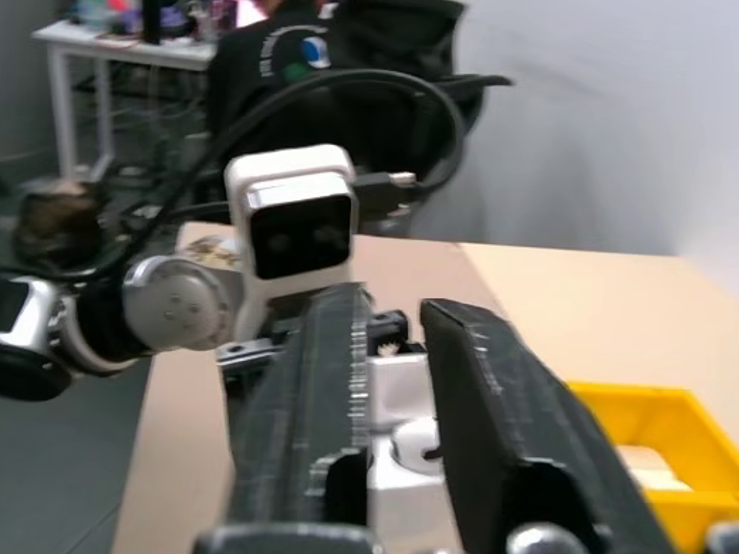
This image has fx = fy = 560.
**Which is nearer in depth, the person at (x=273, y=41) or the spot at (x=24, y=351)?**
spot at (x=24, y=351)

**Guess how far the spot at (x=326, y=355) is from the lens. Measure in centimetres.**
7.2

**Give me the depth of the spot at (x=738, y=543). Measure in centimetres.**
4.8

